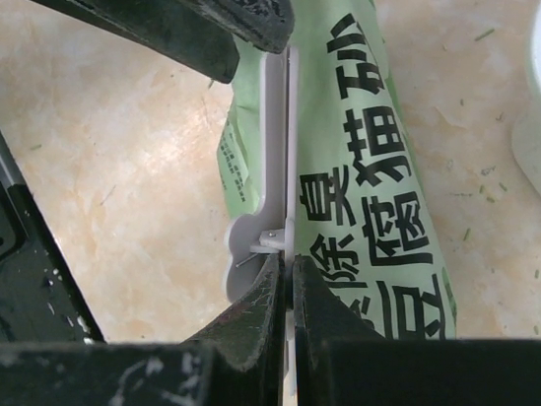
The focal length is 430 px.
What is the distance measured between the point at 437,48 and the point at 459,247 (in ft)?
0.46

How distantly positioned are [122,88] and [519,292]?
0.33m

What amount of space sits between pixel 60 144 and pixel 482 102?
1.082ft

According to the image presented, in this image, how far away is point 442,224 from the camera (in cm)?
28.6

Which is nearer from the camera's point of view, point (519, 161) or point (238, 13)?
point (238, 13)

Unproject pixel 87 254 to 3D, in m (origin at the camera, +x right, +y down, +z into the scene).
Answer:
(-0.146, 0.041, 0.353)

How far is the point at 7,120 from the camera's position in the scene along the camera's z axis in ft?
1.24

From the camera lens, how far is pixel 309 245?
0.17 metres

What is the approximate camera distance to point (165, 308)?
1.095ft

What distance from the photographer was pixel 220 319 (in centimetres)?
9.0

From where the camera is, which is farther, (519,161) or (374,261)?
(519,161)

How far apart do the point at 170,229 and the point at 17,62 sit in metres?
0.20

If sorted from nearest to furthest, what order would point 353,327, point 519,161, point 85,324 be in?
point 353,327 → point 519,161 → point 85,324

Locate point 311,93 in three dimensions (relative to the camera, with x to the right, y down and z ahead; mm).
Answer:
(15, -39, 152)

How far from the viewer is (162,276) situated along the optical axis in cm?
33.6

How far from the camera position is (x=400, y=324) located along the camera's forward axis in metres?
0.15

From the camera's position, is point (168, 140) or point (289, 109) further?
point (168, 140)

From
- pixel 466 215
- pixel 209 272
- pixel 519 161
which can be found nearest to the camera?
pixel 519 161

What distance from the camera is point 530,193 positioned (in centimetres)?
27.3

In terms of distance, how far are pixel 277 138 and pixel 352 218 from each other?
4.0 centimetres

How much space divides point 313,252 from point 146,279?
209 millimetres

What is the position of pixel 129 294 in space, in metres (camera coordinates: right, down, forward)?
(-0.109, 0.071, 0.342)

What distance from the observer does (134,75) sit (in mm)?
351
